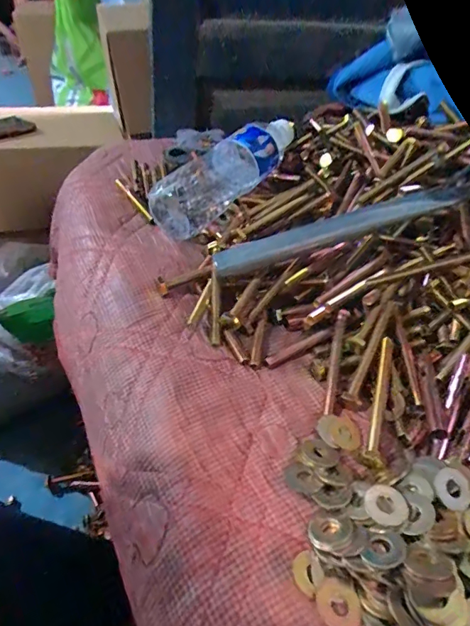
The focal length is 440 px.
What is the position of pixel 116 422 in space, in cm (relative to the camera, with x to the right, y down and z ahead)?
(-8.9, 8.2, 32.5)

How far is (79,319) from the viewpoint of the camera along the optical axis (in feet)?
1.349

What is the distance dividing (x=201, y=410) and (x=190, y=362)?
4.7 cm

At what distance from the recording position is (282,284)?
1.258 ft

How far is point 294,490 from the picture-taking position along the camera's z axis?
0.885 ft

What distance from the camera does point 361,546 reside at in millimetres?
239

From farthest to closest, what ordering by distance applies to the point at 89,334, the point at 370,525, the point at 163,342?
the point at 89,334
the point at 163,342
the point at 370,525

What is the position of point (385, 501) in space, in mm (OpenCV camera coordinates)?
(89, 111, 257)

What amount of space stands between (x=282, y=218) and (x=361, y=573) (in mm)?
336

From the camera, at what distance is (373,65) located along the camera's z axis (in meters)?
0.580

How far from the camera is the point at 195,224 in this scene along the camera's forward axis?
0.455 metres

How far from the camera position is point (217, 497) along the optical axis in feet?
0.853

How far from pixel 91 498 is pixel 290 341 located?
555mm

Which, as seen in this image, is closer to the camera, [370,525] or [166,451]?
[370,525]

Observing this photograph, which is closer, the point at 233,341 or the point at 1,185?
the point at 233,341

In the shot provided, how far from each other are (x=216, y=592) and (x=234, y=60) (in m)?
0.763

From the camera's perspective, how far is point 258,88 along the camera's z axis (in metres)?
0.774

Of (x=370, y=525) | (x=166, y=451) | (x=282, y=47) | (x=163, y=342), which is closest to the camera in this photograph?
(x=370, y=525)

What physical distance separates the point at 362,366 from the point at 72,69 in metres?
1.677

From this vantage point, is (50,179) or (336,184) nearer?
(336,184)

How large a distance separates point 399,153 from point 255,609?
436 mm

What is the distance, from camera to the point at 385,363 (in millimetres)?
333

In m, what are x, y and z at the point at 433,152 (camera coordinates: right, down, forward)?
(0.203, -0.163, 0.445)
